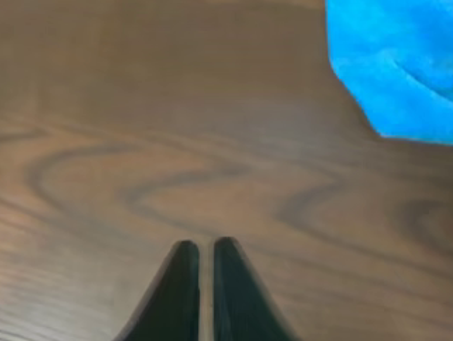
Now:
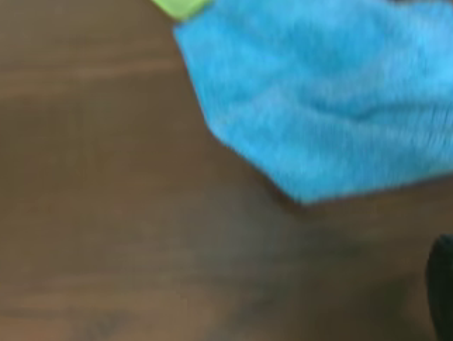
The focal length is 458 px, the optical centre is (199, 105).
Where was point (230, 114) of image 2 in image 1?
[349, 59]
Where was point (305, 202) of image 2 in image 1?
[384, 135]
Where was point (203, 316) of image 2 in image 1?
[294, 183]
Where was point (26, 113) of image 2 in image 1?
[197, 10]
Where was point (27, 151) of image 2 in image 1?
[195, 40]
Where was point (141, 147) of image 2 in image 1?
[277, 62]
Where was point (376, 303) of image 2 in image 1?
[406, 211]
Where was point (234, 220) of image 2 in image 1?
[330, 132]
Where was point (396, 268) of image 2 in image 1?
[427, 195]
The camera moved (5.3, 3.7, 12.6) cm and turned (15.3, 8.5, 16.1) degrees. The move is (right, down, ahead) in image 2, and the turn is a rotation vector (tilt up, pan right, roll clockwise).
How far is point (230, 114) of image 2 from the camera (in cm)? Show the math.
In image 1: (349, 59)
Lens distortion: small
With the camera's turn undone = (349, 59) rotated by (-15.3, -8.5, -16.1) degrees = (276, 151)
Shift in x = 276 - 230 = 46 px
Pixels from centre = 276 - 199 = 77 px
Depth = (focal length * move right - pixels from centre * move ahead) / shift = (458 * 5.3 - 77 * 12.6) / 46 = (2427.4 - 970.2) / 46 = 1457.2 / 46 = 31.7 cm
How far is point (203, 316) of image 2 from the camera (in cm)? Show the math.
In image 1: (294, 183)
Lens distortion: small
With the camera's turn undone = (294, 183) rotated by (-15.3, -8.5, -16.1) degrees = (266, 290)
Shift in x = 266 - 203 = 63 px
Pixels from centre = 266 - 199 = 67 px
Depth = (focal length * move right - pixels from centre * move ahead) / shift = (458 * 5.3 - 67 * 12.6) / 63 = (2427.4 - 844.2) / 63 = 1583.2 / 63 = 25.1 cm
